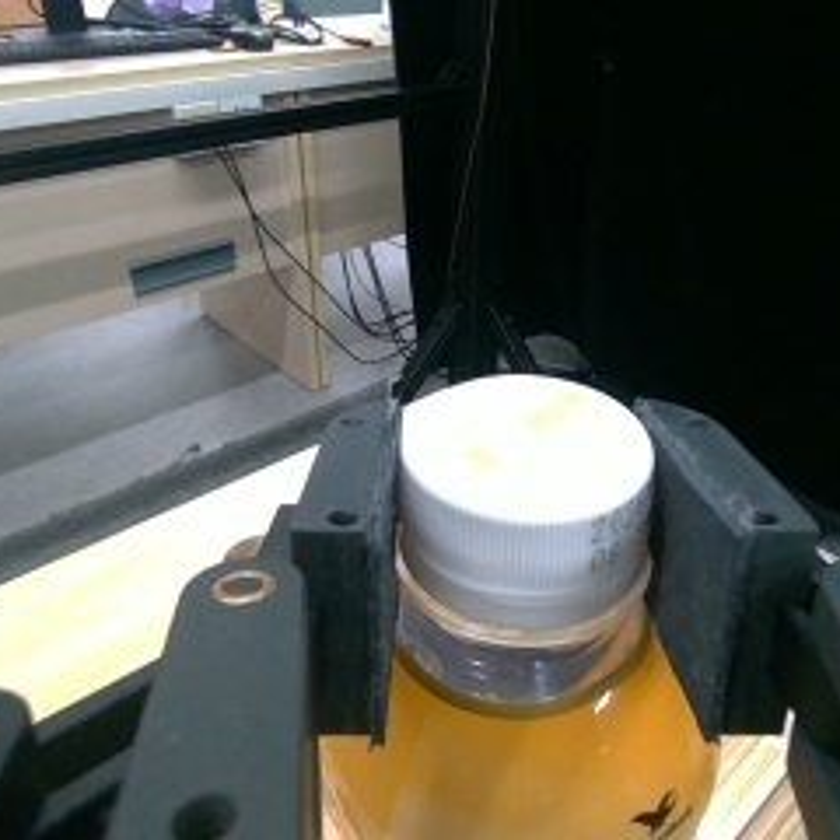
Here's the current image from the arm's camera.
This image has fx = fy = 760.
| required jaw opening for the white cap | 2.8cm |
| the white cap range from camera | 8.9cm |
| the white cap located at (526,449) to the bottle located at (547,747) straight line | 3.3cm |
